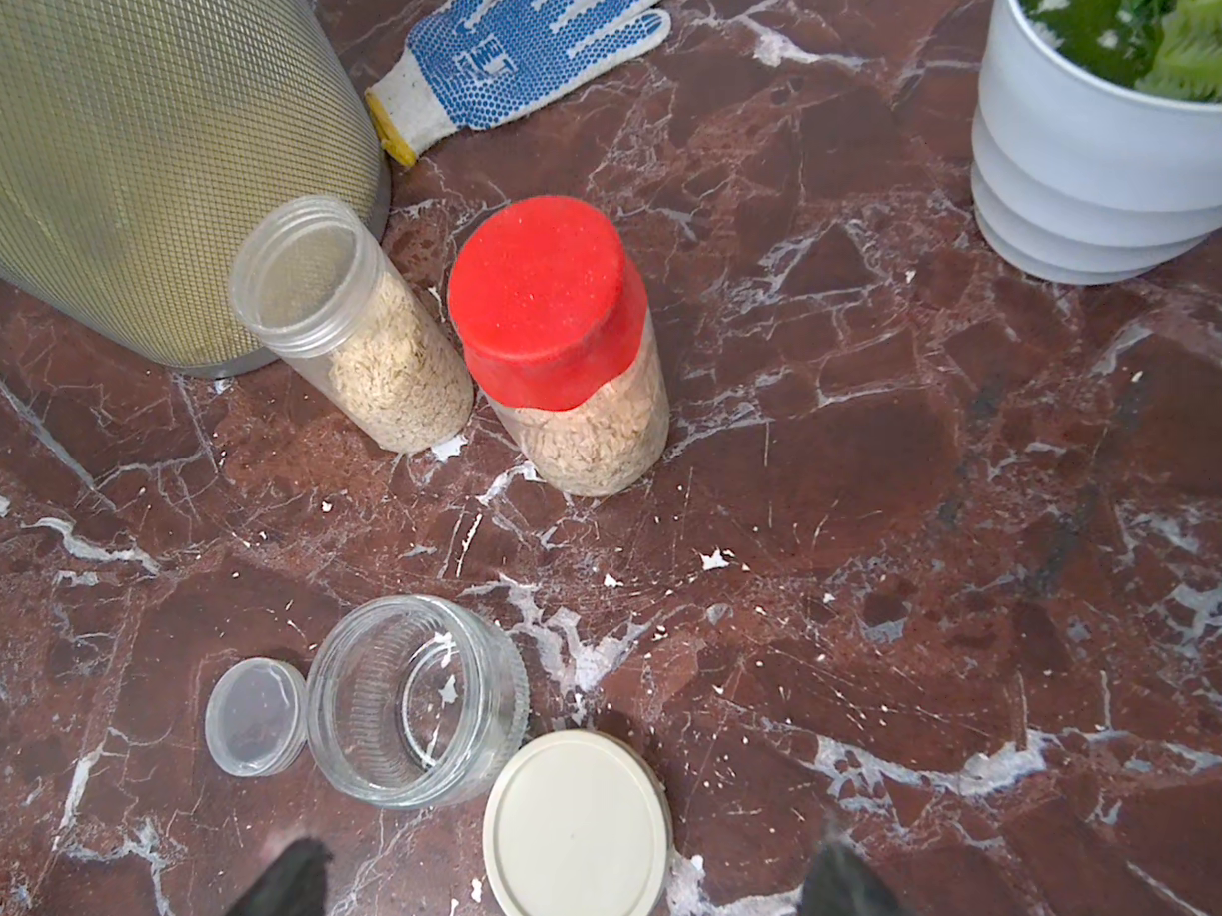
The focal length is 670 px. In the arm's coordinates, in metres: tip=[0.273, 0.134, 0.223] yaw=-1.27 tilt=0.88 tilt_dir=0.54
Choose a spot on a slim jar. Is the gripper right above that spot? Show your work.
Slim jar: pixel (352, 296)
Where the gripper would land: (703, 806)
Gap right in the picture ≈ -0.120 m
Gap up in the picture ≈ 0.183 m
Picture right, in the arm's axes = (cos(yaw), sin(yaw)) = (cos(-1.27), sin(-1.27)) = (0.296, -0.955)
Picture up, in the arm's axes = (-sin(yaw), cos(yaw)) = (0.955, 0.296)
Move = gap right × picture right + gap up × picture up = -0.120 × (0.296, -0.955) + 0.183 × (0.955, 0.296) = (0.139, 0.169) m
Target = tip + move = (0.273, 0.134) + (0.139, 0.169) = (0.412, 0.303) m
Distance to move = √(0.139² + 0.169²) = 0.219 m
Lined up (within 0.02 m)? 0.219 ≥ 0.02, so no
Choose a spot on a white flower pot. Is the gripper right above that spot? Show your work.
White flower pot: pixel (1111, 175)
Where the gripper would land: (703, 806)
Gap right in the picture ≈ 0.165 m
Gap up in the picture ≈ 0.197 m
Picture right, in the arm's axes = (cos(yaw), sin(yaw)) = (cos(-1.27), sin(-1.27)) = (0.296, -0.955)
Picture up, in the arm's axes = (-sin(yaw), cos(yaw)) = (0.955, 0.296)
Move = gap right × picture right + gap up × picture up = 0.165 × (0.296, -0.955) + 0.197 × (0.955, 0.296) = (0.237, -0.099) m
Target = tip + move = (0.273, 0.134) + (0.237, -0.099) = (0.510, 0.035) m
Distance to move = √(0.237² + (-0.099)²) = 0.257 m
Lined up (within 0.02 m)? 0.257 ≥ 0.02, so no
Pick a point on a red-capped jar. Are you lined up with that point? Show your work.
Red-capped jar: pixel (552, 321)
Where the gripper would land: (703, 806)
Gap right in the picture ≈ -0.028 m
Gap up in the picture ≈ 0.145 m
Picture right, in the arm's axes = (cos(yaw), sin(yaw)) = (cos(-1.27), sin(-1.27)) = (0.296, -0.955)
Picture up, in the arm's axes = (-sin(yaw), cos(yaw)) = (0.955, 0.296)
Move = gap right × picture right + gap up × picture up = -0.028 × (0.296, -0.955) + 0.145 × (0.955, 0.296) = (0.130, 0.070) m
Target = tip + move = (0.273, 0.134) + (0.130, 0.070) = (0.403, 0.204) m
Distance to move = √(0.130² + 0.070²) = 0.148 m
Lined up (within 0.02 m)? 0.148 ≥ 0.02, so no
